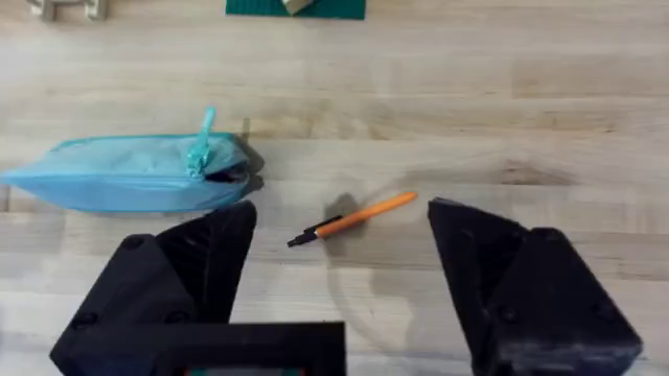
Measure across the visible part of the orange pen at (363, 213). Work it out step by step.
Physical size ≈ 14.4 cm
Edges: (288, 242), (416, 194)
Size in pixels = √((416 - 288)² + (242 - 194)²) = 137 px
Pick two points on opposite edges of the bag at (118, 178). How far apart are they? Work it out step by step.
Physical size ≈ 20.3 cm
Edges: (41, 197), (241, 150)
Size in pixels = √((241 - 41)² + (197 - 150)²) = 205 px
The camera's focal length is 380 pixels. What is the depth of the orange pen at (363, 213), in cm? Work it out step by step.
Distance from the camera = focal length · physical size / size in pixels = 380 · 14.4 / 137 = 39.9 cm
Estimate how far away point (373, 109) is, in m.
0.415
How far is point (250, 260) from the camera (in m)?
0.416
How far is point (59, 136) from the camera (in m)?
0.452
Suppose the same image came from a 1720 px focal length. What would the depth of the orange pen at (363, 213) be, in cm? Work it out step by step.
Distance from the camera = focal length · physical size / size in pixels = 1720 · 14.4 / 137 = 180.8 cm
